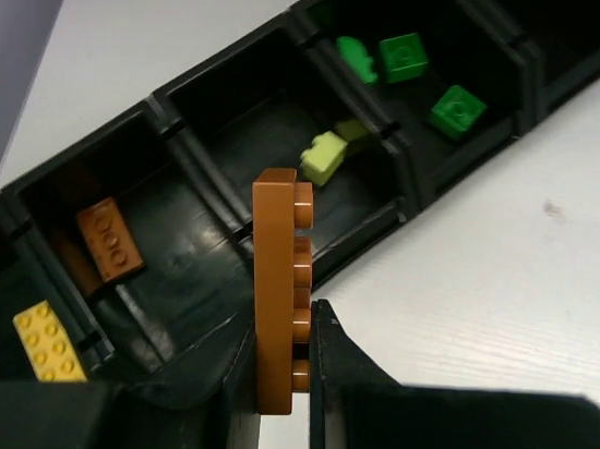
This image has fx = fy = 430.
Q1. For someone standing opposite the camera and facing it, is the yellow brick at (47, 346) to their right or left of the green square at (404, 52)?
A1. right

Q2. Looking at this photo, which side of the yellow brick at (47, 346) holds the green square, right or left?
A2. right

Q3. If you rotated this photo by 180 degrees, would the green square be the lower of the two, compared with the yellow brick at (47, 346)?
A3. yes

